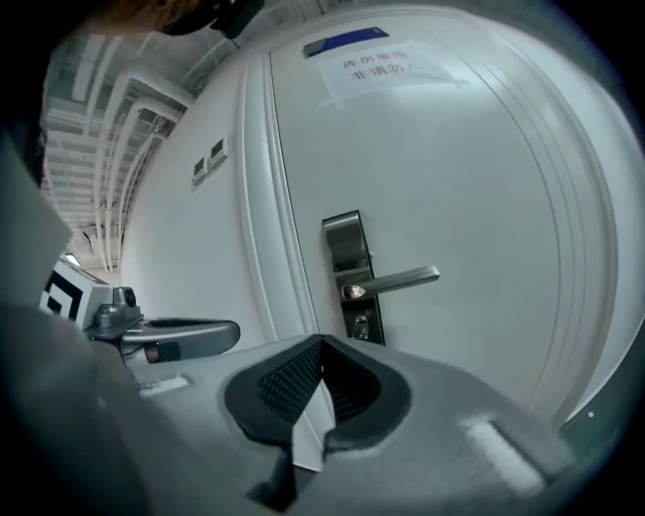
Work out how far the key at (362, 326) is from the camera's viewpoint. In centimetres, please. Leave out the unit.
25.2
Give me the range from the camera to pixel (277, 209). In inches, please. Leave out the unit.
11.7
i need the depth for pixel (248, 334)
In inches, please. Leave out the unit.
13.9
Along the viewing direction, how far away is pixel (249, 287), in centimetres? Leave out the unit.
33.7
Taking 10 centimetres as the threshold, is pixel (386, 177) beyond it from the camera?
yes
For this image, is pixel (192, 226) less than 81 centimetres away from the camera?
yes
